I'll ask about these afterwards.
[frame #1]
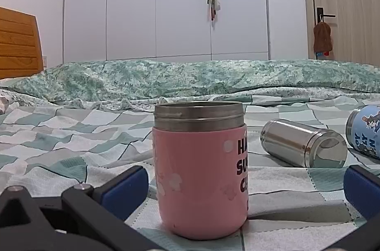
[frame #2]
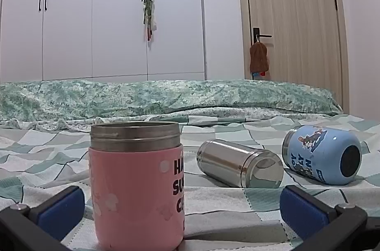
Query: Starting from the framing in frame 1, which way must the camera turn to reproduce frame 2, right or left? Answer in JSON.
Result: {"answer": "right"}
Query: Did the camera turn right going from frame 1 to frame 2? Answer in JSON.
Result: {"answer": "yes"}
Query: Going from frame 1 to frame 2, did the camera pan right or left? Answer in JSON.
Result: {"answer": "right"}
